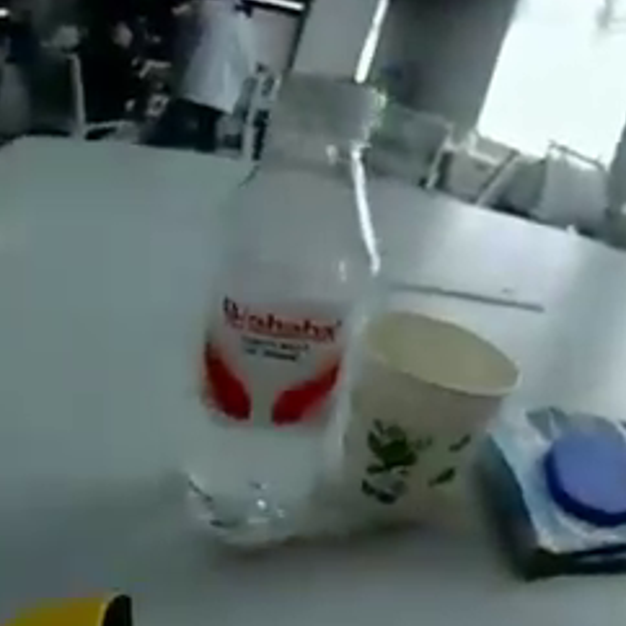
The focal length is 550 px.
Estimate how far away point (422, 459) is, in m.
0.222
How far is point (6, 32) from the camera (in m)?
2.200
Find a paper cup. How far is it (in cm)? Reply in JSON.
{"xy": [399, 399], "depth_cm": 21.2}
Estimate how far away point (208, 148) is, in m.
2.546
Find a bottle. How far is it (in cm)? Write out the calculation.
Pixel: (301, 257)
Endpoints: (211, 298), (353, 325)
Span in pixels = sqrt((353 - 211)**2 + (325 - 298)**2) = 145 px
Real span ~ 4.6 cm
Depth = focal length * real span / span in pixels = 550 * 4.6 / 145 = 17.4 cm
